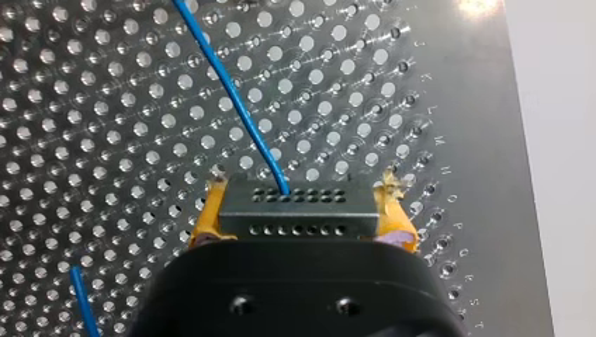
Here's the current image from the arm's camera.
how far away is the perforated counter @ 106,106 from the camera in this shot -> 27.6 cm
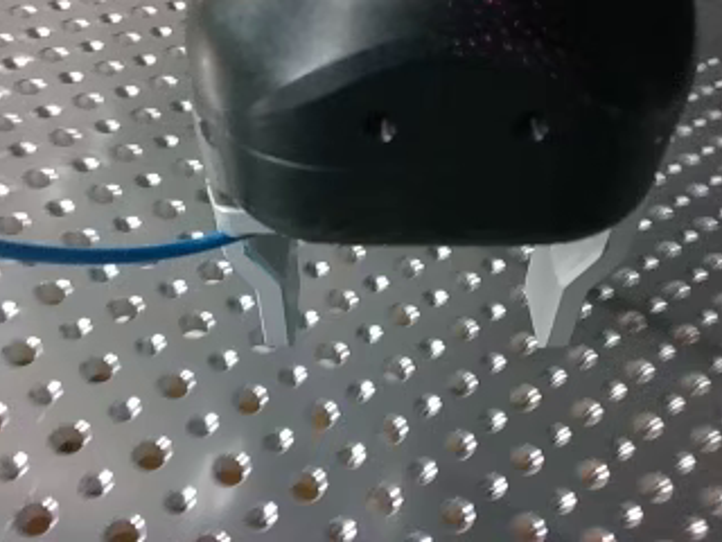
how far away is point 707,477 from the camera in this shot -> 20.4 cm
